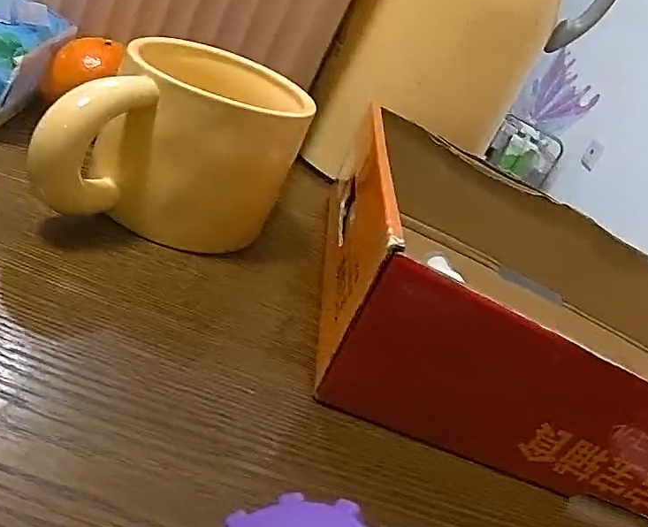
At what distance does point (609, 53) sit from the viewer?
1985 mm

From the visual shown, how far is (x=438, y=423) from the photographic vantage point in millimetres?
252

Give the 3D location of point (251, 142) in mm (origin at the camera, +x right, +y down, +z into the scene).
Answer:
(-31, -53, 286)

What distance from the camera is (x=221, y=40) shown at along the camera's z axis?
1.371 feet

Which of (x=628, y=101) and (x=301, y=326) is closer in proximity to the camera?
(x=301, y=326)

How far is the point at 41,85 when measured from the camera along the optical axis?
1.185ft

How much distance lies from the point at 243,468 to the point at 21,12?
29.1 cm

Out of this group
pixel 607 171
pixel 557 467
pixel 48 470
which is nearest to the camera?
pixel 48 470

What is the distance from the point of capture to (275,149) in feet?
0.978

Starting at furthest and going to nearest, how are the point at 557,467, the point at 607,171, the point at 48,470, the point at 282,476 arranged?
1. the point at 607,171
2. the point at 557,467
3. the point at 282,476
4. the point at 48,470

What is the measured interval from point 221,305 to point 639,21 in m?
2.065

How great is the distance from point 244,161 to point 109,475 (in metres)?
0.156

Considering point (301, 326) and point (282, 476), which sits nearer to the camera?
point (282, 476)

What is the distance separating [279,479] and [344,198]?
0.196m

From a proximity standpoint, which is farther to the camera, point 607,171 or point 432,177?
point 607,171

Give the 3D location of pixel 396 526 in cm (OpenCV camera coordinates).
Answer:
(2.6, 8.9, 21.3)

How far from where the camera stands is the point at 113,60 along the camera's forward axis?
360 mm

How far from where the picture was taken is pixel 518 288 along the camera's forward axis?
46.1 centimetres

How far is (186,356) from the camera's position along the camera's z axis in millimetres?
243

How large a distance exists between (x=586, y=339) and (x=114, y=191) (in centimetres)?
33.1

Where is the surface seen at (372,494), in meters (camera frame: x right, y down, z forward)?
(0.018, 0.081, 0.222)

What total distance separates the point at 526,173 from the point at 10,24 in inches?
73.97

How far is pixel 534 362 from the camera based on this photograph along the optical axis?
234mm
